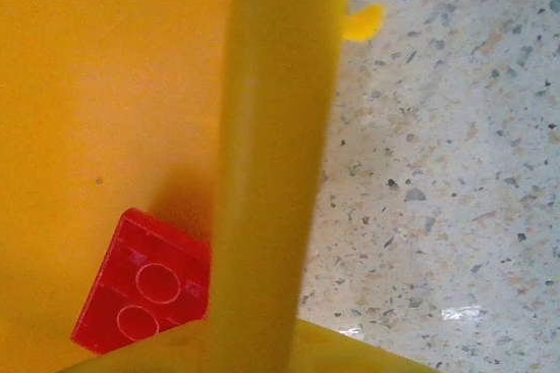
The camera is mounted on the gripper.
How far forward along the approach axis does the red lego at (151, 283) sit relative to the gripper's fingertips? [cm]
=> 1.7 centimeters.
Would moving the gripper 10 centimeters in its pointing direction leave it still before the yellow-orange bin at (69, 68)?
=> No.
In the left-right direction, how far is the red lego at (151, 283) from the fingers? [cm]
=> Left by 2.4 centimeters.
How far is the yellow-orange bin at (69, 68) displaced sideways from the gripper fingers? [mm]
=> Left by 51 millimeters.
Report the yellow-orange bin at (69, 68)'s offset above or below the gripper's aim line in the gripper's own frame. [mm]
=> Up by 53 millimeters.
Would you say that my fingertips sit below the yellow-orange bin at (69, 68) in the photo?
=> Yes.
